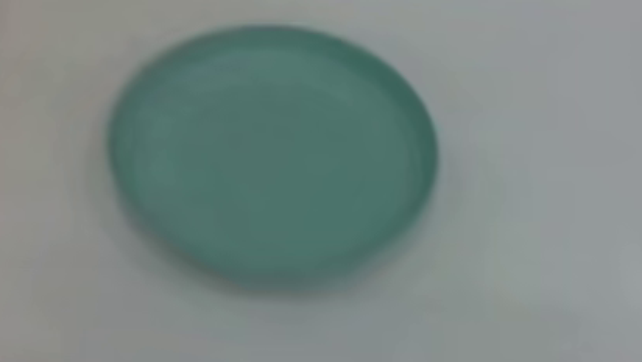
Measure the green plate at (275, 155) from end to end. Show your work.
True span ≈ 20.6 cm
Edge pixels: (109, 155), (437, 155)
Span in pixels = 437 - 109 = 328 px
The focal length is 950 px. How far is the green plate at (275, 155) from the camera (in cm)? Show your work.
Depth = focal length * true span / span in pixels = 950 * 20.6 / 328 = 59.7 cm
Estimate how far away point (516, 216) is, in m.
0.603
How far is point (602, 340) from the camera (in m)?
0.550
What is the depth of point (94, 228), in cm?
56.6
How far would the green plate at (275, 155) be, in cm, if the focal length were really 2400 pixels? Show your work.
Depth = focal length * true span / span in pixels = 2400 * 20.6 / 328 = 150.7 cm
